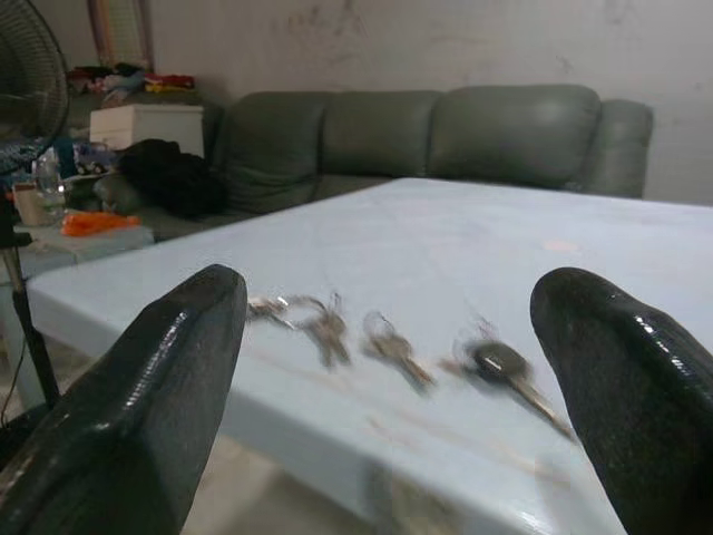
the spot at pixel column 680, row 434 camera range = 60 millimeters
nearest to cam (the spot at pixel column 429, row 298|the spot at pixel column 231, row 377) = the spot at pixel column 231, row 377
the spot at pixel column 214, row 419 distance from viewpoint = 81 millimeters
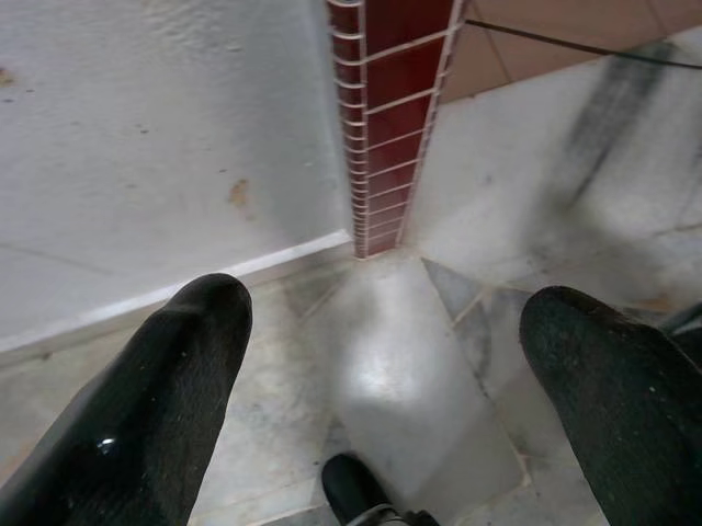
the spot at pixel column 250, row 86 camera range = 258 millimeters
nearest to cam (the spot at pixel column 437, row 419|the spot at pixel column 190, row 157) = the spot at pixel column 190, row 157
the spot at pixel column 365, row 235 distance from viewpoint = 566 millimeters
